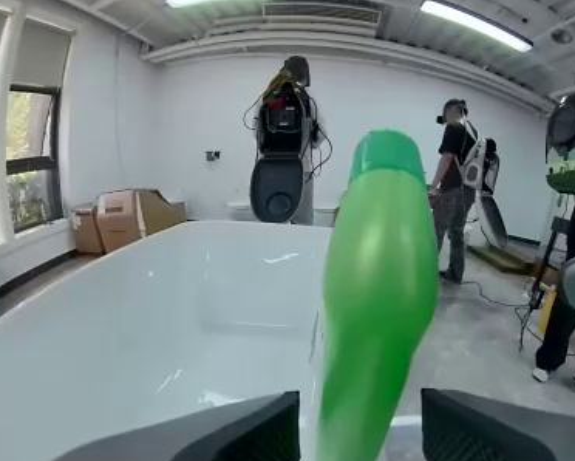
> I'd like to know how much farther point <340, 180> is than point <500, 390> from where the camera is.
[1] 2.50 m
[2] 1.44 m
[1] 2.50 m
> Estimate the distance from the camera to point <517, 203>.
[1] 4.43 m
[2] 2.53 m
[3] 1.44 m
[2] 2.53 m
> Please tell me the depth of point <503, 178> as seen from the camera.
[1] 7.42 m
[2] 1.48 m
[3] 2.53 m
[4] 4.33 m
[3] 2.53 m
> Depth estimate for point <215, 82>, please.
[1] 1.62 m
[2] 3.19 m
[2] 3.19 m
> Please report the distance between the lens and point <520, 376>.
[1] 0.88 m
[2] 0.62 m
[2] 0.62 m
> Find the depth of point <286, 324>.
[1] 0.15 m
[2] 0.52 m
[3] 0.28 m
[4] 0.96 m
[4] 0.96 m
